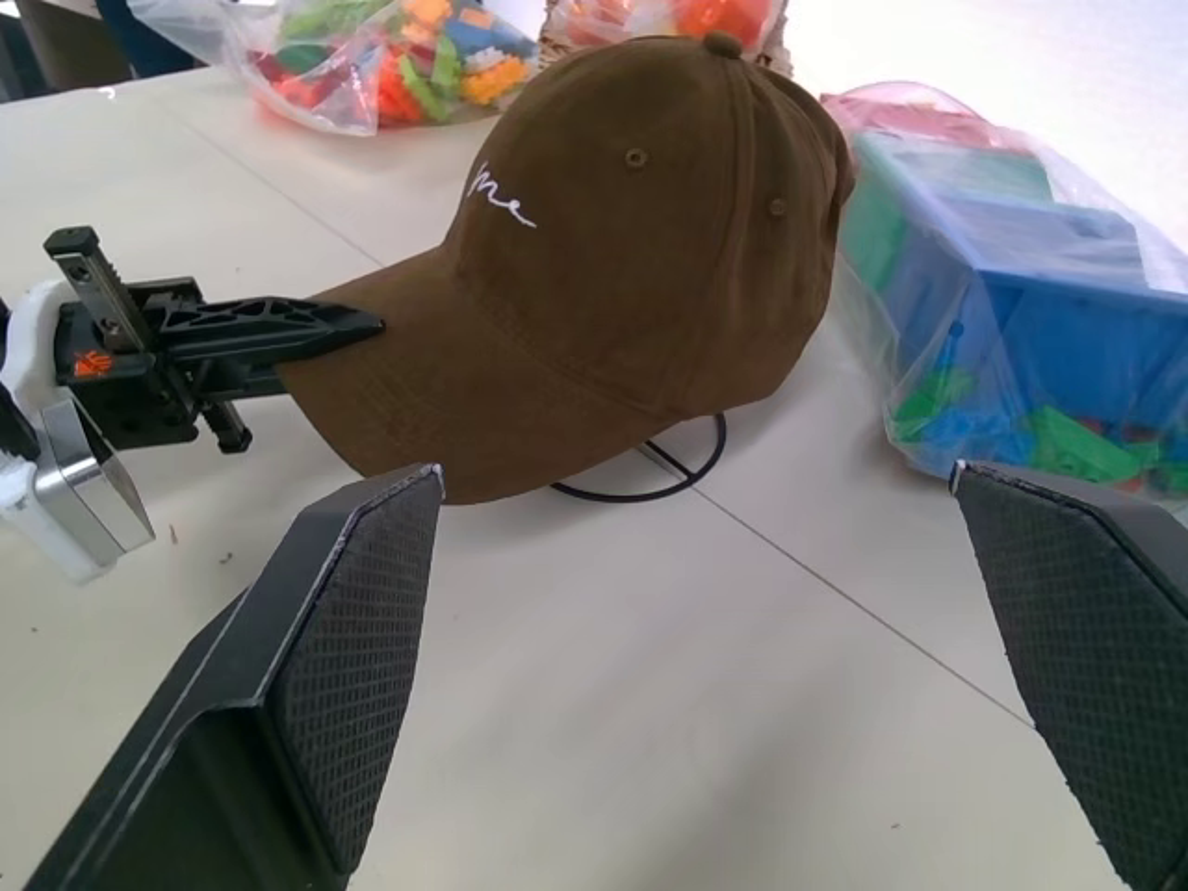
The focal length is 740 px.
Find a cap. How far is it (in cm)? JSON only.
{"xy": [624, 283], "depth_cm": 27.0}
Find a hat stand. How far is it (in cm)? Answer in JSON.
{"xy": [698, 474], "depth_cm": 38.0}
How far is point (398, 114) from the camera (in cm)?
65.0
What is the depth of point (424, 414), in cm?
26.6
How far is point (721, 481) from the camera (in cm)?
37.8
